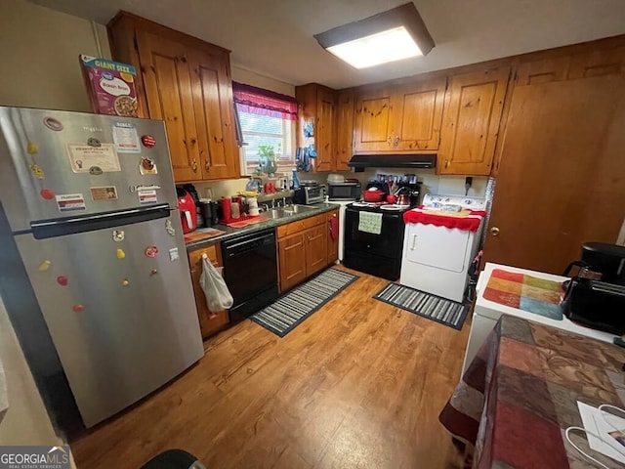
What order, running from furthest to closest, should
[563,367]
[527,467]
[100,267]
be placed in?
[100,267]
[563,367]
[527,467]

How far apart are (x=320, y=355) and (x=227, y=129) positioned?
6.61ft

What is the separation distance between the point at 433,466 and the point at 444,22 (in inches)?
102

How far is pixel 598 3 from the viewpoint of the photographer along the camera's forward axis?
140cm

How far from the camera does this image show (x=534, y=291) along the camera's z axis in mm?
1284

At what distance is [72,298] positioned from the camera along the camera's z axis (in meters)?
1.20

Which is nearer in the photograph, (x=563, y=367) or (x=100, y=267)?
(x=563, y=367)

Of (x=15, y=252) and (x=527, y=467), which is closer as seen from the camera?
(x=527, y=467)

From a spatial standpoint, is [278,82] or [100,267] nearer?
[100,267]

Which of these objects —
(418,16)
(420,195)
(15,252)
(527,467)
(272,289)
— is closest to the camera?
(527,467)

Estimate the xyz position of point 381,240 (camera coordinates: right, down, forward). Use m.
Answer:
(0.83, 0.08, 2.97)

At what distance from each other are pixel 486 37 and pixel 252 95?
208 centimetres

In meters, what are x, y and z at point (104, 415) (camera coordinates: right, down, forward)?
(-1.18, 1.03, 1.42)

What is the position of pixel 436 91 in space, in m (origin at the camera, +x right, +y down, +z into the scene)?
(1.30, -1.51, 2.61)

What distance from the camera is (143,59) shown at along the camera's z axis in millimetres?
1611

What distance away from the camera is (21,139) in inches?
39.5

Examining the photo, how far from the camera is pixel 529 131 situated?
6.07ft

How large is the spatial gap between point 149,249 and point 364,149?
270 centimetres

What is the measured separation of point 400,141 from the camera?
2.93 metres

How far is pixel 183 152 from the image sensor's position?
1888 mm

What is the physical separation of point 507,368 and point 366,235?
228 cm

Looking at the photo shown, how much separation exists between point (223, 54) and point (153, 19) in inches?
20.6

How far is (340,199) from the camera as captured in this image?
3.35 metres
